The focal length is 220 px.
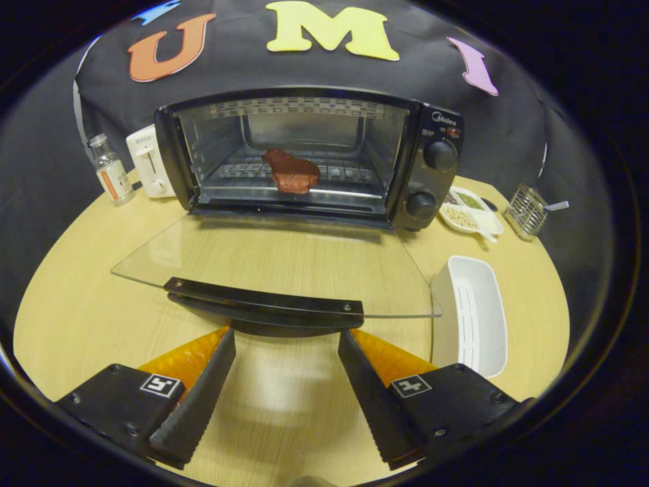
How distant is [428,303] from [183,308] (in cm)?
25.7

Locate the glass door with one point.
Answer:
(270,260)

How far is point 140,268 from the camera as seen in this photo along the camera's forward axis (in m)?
0.203

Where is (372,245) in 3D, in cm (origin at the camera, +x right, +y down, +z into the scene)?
(6.3, 0.2, 27.9)

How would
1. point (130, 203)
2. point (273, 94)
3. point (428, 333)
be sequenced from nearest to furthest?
1. point (273, 94)
2. point (428, 333)
3. point (130, 203)

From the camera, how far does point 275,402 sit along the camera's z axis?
120 mm

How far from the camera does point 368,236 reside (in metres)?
0.291

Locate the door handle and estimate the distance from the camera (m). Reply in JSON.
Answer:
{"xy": [263, 304], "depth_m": 0.129}

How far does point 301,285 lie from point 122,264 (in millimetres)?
253

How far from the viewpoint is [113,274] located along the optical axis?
181 mm

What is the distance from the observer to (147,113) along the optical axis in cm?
35.7

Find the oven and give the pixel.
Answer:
(311, 155)

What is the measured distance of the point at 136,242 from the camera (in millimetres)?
238

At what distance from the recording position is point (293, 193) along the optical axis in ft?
0.919

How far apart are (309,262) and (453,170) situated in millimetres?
212

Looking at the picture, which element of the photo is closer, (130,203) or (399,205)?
(399,205)

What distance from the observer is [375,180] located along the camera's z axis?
1.022ft

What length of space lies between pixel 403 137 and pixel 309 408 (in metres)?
0.297

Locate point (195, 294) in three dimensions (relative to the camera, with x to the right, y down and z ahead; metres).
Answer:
(-0.088, 0.041, 0.127)

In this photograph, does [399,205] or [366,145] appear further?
[366,145]

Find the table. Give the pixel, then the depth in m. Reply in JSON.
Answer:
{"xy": [270, 392], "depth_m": 0.127}
